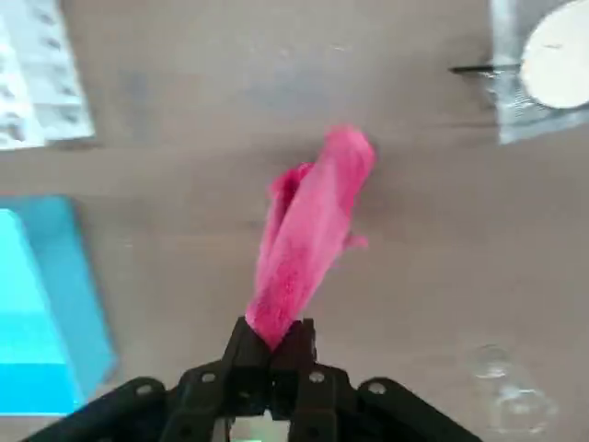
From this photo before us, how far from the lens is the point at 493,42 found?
40.7 centimetres

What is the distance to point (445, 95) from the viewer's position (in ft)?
1.415

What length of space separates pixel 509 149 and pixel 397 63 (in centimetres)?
17.9

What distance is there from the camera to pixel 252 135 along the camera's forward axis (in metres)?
0.466

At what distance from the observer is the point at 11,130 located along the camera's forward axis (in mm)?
392

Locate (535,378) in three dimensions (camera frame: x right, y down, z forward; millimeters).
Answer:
(376, 242, 558)

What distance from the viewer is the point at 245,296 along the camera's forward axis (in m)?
0.549

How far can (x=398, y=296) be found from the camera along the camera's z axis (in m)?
0.529

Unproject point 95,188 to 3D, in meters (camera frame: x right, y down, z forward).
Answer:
(-0.291, -0.053, 0.509)

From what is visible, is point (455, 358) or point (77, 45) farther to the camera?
point (455, 358)

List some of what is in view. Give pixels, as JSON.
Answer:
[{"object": "rag", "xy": [308, 230]}]

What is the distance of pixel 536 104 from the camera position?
0.313m

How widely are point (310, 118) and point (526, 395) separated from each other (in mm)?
556

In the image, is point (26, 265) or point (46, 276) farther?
point (26, 265)

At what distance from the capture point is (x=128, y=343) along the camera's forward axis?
600 mm

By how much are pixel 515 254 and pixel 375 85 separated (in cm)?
30.4

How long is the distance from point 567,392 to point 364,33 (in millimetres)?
622
